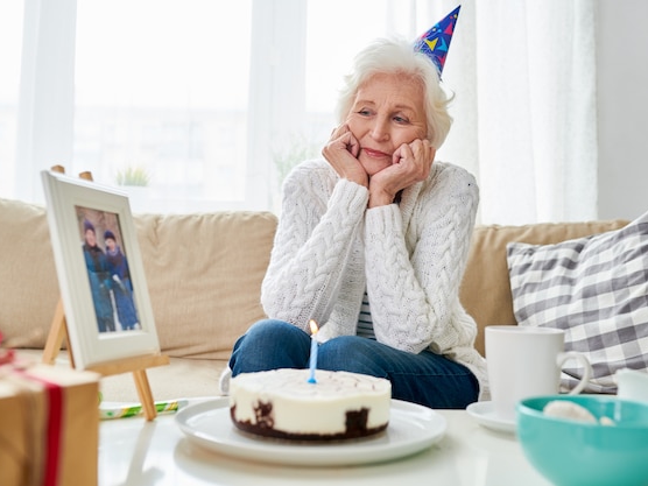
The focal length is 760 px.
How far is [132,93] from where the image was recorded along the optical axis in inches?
120

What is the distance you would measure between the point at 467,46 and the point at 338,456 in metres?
2.54

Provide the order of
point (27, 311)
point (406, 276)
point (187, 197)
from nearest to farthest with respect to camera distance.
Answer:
1. point (406, 276)
2. point (27, 311)
3. point (187, 197)

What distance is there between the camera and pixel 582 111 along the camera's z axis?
3.12 m

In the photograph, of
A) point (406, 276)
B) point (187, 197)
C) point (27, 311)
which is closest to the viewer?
point (406, 276)

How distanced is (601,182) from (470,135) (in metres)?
0.65

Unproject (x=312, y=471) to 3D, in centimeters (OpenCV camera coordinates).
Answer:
(-1, 23, 77)

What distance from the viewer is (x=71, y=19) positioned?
303 cm

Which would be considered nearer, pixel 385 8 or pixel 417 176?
pixel 417 176

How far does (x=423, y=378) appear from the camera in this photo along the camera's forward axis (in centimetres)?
153

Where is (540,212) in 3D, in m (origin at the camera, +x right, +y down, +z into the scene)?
(0.89, -0.13, 3.11)

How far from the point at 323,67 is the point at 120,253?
2339 mm

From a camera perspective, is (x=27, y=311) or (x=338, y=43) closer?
(x=27, y=311)

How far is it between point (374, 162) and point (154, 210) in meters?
1.40

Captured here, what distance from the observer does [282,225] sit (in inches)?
72.5

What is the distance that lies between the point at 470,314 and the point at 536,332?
4.23 ft

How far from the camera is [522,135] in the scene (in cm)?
307

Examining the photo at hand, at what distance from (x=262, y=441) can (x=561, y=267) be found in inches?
59.9

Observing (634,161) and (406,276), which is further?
(634,161)

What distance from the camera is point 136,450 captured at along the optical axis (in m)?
0.85

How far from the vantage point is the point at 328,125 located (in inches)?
123

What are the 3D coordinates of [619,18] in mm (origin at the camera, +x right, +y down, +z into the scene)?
(1256, -956, 3201)

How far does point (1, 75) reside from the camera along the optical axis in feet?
9.88
